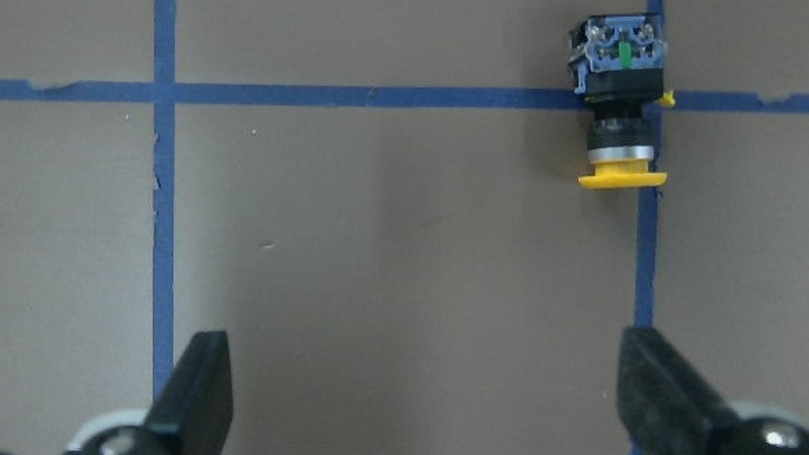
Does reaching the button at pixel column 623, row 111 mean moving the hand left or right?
Right, as far as I can tell.
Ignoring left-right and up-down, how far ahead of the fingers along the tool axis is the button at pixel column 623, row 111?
0.138 m from the fingertips.
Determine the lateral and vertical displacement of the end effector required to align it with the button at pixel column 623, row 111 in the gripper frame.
It's 0.093 m to the right and 0.046 m up.
